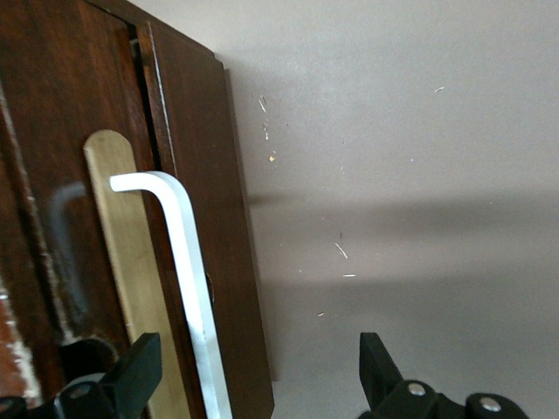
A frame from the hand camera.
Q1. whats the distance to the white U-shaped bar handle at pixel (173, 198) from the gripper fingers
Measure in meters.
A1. 0.080 m

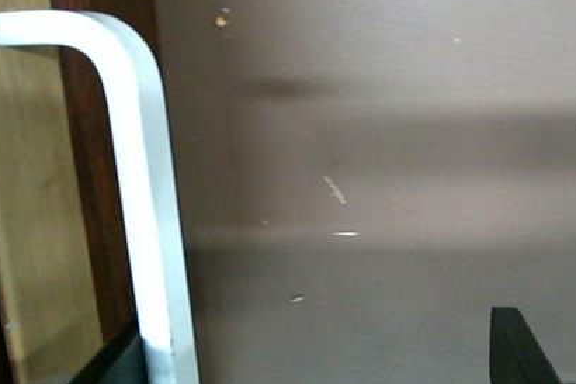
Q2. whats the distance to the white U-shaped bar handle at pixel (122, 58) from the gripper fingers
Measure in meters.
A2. 0.097 m

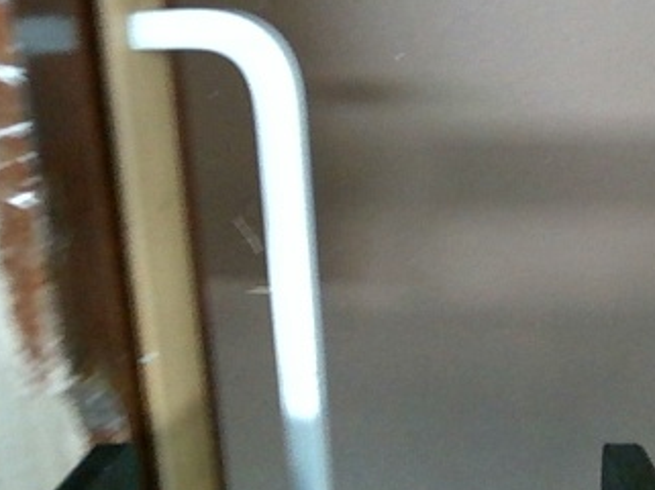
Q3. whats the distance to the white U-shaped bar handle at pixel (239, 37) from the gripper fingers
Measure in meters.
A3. 0.091 m

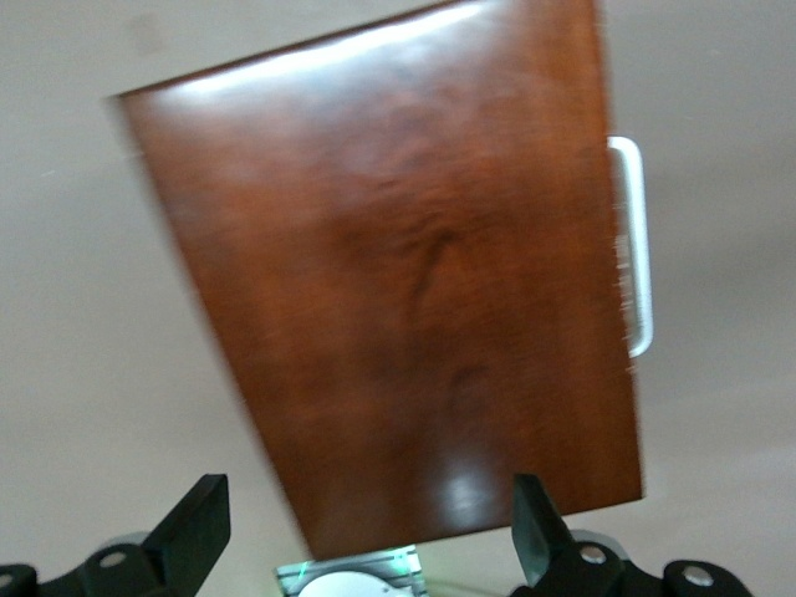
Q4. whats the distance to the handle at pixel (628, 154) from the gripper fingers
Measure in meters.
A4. 0.428 m

